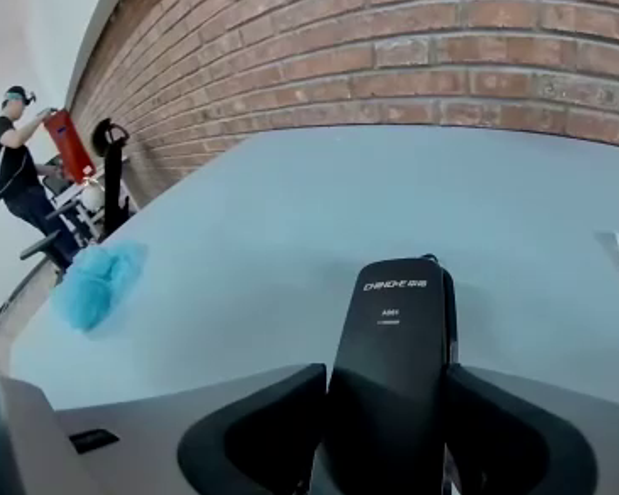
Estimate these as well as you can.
[request] Report the point-to-point distance between the surface at (531, 259) and the black telephone handset at (393, 364).
(a) 9.8 cm
(b) 16.4 cm
[reply] b
[request] Where along the depth axis is the black telephone handset at (393, 364), counting from the camera?
(a) 15.2 cm
(b) 10.1 cm
(c) 23.1 cm
(d) 35.0 cm
[reply] b
[request] Give me the range from the camera to the surface at (234, 124).
(a) 176.8 cm
(b) 81.7 cm
[reply] b
